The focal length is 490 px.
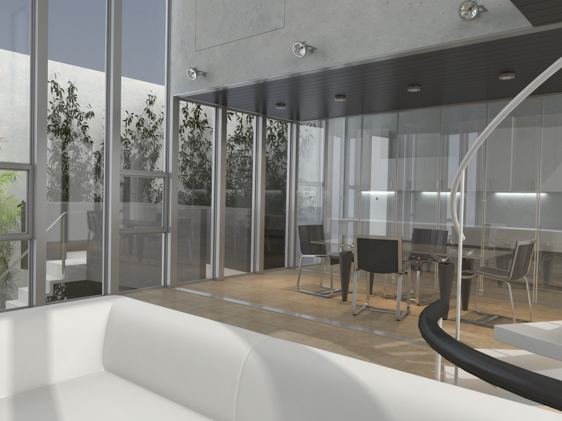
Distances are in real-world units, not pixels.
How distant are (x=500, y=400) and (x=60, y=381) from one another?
79.3 inches

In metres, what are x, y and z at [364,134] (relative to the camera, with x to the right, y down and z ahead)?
(1.37, -1.25, 7.97)

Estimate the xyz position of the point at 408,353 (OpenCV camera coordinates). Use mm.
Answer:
(1091, 1227, 4161)

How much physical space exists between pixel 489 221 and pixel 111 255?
5.03 meters

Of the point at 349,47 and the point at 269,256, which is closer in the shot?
the point at 349,47

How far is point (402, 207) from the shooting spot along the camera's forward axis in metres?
7.50

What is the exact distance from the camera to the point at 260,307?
18.9 ft

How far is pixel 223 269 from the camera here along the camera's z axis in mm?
7578

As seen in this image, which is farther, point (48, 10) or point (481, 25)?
point (48, 10)

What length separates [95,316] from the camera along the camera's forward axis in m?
2.63

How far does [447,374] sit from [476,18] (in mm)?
2999

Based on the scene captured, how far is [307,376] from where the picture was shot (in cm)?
178

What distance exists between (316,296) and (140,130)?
323 centimetres

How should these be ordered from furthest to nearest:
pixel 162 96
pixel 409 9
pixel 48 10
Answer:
pixel 162 96
pixel 48 10
pixel 409 9

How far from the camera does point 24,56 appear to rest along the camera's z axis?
5.35m

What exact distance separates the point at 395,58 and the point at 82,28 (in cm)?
374

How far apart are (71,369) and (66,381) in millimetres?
93

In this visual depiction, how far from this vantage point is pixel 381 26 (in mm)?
4654

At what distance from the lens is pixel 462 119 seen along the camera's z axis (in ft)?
22.6

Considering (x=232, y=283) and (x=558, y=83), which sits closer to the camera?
(x=558, y=83)

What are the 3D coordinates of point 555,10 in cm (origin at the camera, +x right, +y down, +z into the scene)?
(196, -143, 347)

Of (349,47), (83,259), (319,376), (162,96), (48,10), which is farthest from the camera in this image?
(162,96)

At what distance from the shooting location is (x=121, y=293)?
20.8 feet
